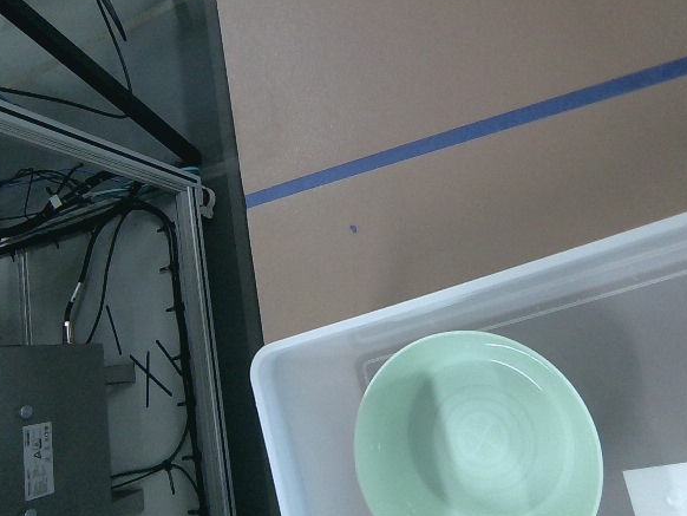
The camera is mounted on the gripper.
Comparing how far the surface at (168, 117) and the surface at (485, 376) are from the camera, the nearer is the surface at (485, 376).
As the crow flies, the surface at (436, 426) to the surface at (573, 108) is 19.9 centimetres.
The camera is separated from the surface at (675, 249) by 28.0 centimetres.
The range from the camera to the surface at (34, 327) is 148.6 centimetres.
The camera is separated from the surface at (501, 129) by 32.7 centimetres.
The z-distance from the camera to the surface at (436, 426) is 31.9 centimetres.
